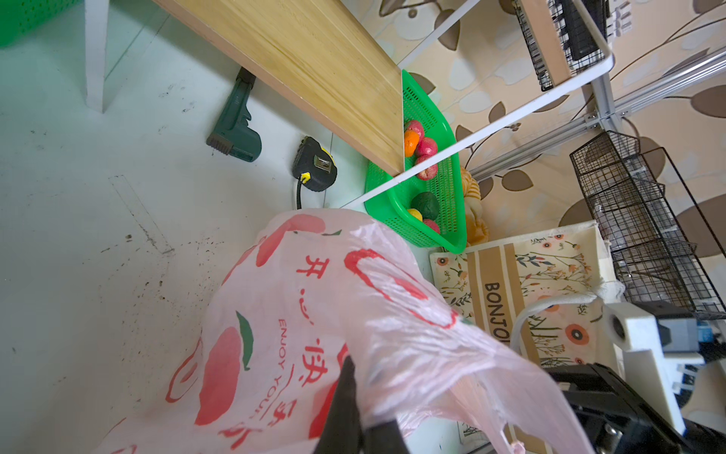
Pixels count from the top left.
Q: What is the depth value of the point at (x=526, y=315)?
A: 430 mm.
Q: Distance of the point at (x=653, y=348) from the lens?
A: 203 mm.
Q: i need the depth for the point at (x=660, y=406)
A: 204 mm.
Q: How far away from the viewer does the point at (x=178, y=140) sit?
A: 300 mm.
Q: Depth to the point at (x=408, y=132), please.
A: 614 mm.
